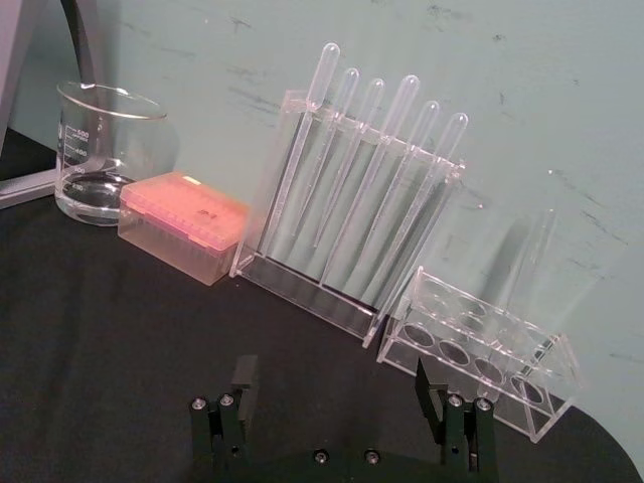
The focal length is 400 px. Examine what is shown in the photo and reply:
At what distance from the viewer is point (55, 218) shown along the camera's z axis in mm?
376

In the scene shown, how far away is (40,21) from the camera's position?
434 mm

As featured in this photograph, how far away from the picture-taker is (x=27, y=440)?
210mm

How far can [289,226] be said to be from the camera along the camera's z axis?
431 millimetres

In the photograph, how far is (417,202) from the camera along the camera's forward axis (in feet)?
1.238

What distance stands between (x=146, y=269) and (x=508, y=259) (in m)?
0.341

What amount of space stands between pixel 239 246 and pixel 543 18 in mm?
319

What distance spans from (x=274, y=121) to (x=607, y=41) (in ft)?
0.933

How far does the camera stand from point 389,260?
1.353ft

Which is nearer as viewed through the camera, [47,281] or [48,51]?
[47,281]

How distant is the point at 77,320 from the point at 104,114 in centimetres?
17.4

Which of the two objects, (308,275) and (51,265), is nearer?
(51,265)

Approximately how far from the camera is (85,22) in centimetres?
35.8

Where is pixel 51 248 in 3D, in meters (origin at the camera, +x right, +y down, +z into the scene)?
(-0.233, 0.005, 0.341)

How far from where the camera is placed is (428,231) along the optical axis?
359 millimetres

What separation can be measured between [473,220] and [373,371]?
0.169 metres

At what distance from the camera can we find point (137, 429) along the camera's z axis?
23.4cm

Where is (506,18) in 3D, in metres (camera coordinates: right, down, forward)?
(0.148, -0.177, 0.312)

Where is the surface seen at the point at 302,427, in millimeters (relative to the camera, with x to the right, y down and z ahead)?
(-12, 129, 275)

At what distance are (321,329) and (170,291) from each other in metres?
0.141

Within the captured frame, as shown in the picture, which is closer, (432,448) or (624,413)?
(432,448)
